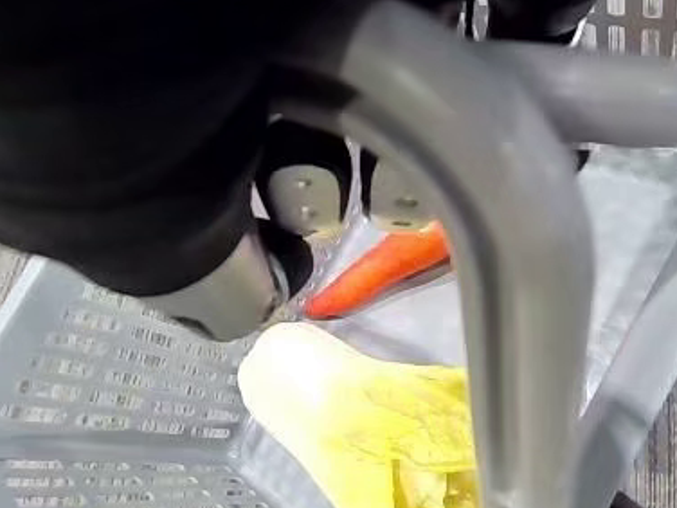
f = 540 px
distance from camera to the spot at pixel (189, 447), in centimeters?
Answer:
about 34.5 centimeters
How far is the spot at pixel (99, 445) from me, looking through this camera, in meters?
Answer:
about 0.296 meters
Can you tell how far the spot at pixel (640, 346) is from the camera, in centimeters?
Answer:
about 17.2 centimeters
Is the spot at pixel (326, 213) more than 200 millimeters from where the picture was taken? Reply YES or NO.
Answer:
NO
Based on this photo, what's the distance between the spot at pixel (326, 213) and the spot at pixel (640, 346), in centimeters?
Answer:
about 11.8 centimeters
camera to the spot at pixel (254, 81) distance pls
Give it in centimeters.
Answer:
about 6.4 centimeters
